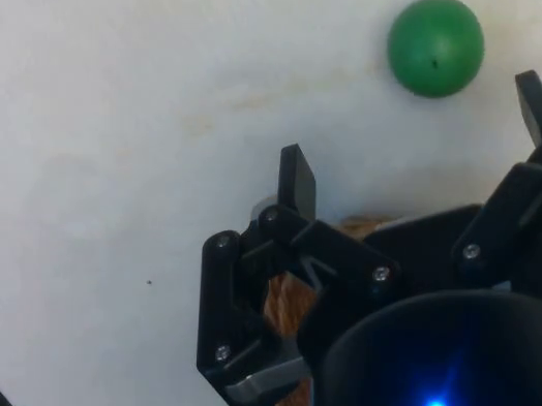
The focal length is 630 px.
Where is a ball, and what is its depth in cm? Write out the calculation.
Pixel: (435, 45)
Endpoints: (387, 47), (483, 47)
Apparent size = 483 - 387 = 96 px
Actual size: about 4.2 cm
Depth = focal length * actual size / apparent size = 630 * 4.2 / 96 = 27.6 cm
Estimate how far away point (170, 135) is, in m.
0.348
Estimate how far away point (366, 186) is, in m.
0.347
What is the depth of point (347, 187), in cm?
34.9
